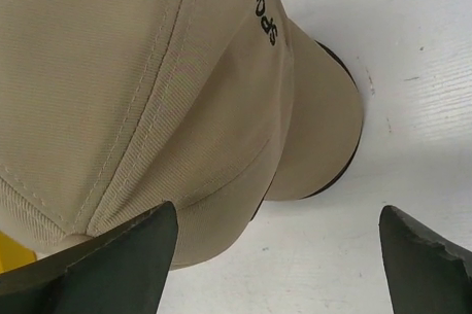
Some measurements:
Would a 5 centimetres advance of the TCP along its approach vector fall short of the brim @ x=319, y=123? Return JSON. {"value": true}
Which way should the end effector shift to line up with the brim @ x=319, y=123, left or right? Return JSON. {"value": "right"}
